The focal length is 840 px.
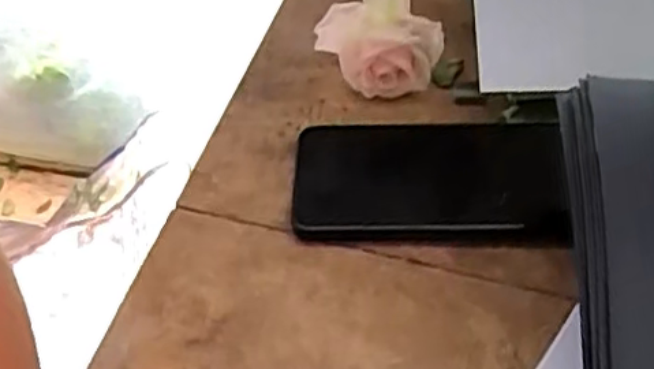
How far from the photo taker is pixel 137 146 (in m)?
1.460

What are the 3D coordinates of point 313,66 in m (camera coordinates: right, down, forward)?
(-0.008, -0.072, 0.510)

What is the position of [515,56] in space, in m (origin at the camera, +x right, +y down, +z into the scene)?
(0.133, -0.090, 0.585)

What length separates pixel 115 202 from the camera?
139.3cm

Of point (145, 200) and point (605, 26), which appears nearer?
point (605, 26)

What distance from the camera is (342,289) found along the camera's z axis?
0.419 m

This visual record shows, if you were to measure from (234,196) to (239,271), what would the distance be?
0.164 feet

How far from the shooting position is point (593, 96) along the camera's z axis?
380 mm

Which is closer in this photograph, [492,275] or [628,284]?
[628,284]

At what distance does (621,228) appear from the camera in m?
0.325

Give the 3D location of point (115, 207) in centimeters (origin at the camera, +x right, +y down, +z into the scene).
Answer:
(-34.3, 3.6, 137.4)

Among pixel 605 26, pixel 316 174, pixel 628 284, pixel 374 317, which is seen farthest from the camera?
pixel 605 26

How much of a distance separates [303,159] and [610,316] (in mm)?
206

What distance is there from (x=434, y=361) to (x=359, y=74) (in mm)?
178

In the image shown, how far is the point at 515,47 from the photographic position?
0.573 m

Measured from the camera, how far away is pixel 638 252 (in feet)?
1.048

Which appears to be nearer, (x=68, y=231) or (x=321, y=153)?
(x=321, y=153)

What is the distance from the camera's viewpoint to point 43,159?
1641mm

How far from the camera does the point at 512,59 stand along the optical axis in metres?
0.583

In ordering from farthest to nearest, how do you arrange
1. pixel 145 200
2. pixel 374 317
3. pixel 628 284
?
pixel 145 200 → pixel 374 317 → pixel 628 284

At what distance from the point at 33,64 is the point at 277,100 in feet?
3.611

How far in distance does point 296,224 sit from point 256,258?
2.8 cm
